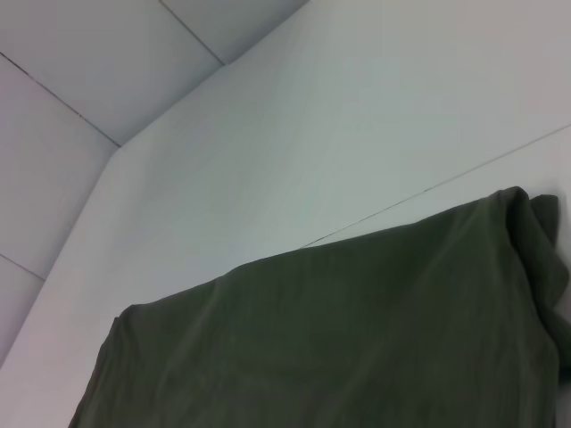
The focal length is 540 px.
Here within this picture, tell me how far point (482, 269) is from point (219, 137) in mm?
583

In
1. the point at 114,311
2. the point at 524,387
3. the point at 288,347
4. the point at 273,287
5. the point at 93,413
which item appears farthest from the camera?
the point at 114,311

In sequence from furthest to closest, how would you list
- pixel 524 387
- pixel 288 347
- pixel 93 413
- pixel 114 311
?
pixel 114 311 → pixel 93 413 → pixel 288 347 → pixel 524 387

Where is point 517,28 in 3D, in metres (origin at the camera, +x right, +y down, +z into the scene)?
(0.199, -0.165, 0.477)

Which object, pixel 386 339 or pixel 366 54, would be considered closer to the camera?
pixel 386 339

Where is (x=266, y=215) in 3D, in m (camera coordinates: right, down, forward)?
(-0.026, -0.001, 0.587)

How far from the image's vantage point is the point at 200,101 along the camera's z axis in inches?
40.71

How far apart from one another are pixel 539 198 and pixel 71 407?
565 millimetres

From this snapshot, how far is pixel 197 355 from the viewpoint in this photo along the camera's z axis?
518 mm

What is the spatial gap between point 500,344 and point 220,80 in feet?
2.726

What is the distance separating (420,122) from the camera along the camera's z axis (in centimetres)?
49.2

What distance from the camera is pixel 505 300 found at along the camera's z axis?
0.308m

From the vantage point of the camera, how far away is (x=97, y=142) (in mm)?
1239

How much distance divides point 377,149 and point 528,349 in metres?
0.268

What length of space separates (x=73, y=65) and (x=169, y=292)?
68.5 centimetres

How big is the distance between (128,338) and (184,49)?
0.619 meters

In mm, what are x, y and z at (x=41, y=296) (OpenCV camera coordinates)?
(-458, 148, 1003)

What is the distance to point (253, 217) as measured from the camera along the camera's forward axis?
1.988ft

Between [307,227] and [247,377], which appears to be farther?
[307,227]

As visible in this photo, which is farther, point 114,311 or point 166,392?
point 114,311

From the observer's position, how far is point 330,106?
638 millimetres

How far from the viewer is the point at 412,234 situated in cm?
40.7

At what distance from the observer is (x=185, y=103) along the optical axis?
3.602ft
